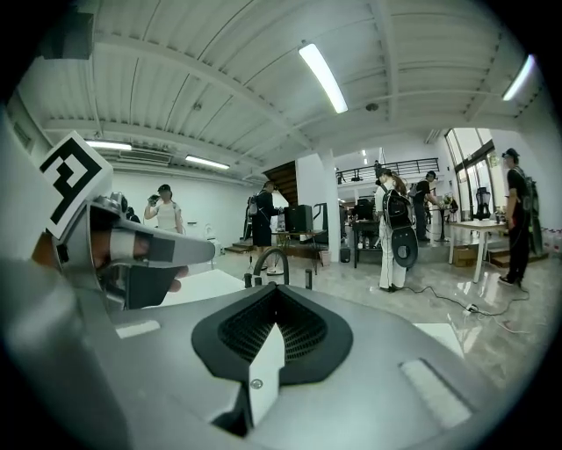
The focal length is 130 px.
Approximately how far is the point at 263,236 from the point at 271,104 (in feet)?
7.38

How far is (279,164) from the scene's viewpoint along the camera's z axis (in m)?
3.68

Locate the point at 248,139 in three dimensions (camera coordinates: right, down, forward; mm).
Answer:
(-705, -1840, 2701)

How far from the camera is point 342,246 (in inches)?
108.35

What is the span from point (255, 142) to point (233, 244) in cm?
347.0

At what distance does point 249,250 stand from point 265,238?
2018 millimetres

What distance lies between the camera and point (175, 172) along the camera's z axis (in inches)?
115.84

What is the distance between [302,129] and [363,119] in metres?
1.26

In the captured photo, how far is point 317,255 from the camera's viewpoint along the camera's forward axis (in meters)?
2.93

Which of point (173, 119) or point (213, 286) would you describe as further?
point (173, 119)

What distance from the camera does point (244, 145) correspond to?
2940 mm

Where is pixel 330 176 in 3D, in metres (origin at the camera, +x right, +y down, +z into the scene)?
(1.122, -0.974, 2.748)

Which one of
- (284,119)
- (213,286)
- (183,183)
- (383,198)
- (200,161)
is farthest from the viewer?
(183,183)

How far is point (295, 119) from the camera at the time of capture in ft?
7.02

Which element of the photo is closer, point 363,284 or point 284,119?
point 363,284

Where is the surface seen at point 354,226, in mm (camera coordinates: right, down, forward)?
(1354, 112, 2224)

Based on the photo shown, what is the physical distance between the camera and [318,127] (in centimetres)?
238.6

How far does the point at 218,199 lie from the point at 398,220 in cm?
476.7

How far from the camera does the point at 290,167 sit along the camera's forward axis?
3.96 metres

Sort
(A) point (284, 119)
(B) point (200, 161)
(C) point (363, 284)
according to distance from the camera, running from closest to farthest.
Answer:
(C) point (363, 284) < (A) point (284, 119) < (B) point (200, 161)

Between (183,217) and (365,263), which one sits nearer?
(365,263)

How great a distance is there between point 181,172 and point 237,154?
1688 mm

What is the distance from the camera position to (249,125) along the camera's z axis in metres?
2.23
